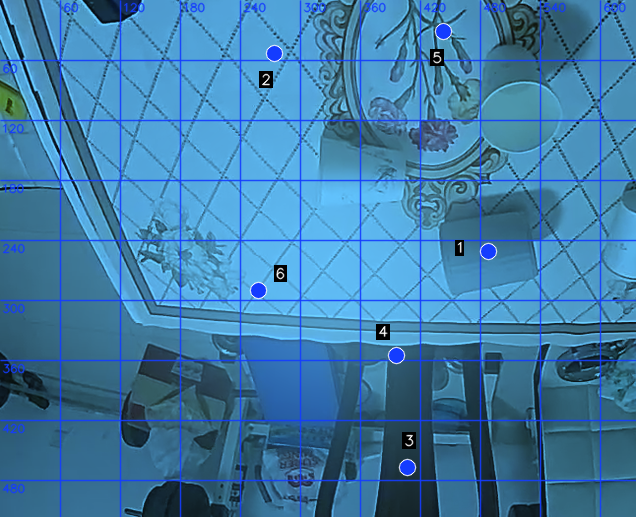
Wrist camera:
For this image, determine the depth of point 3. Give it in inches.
about 52.0 inches
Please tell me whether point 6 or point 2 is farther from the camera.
point 6
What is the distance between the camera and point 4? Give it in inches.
about 58.0 inches
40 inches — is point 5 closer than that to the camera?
yes
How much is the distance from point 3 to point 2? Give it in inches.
about 41.3 inches
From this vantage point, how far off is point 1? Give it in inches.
about 24.2 inches
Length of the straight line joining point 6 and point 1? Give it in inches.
about 13.2 inches
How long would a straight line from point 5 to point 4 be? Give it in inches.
about 42.0 inches
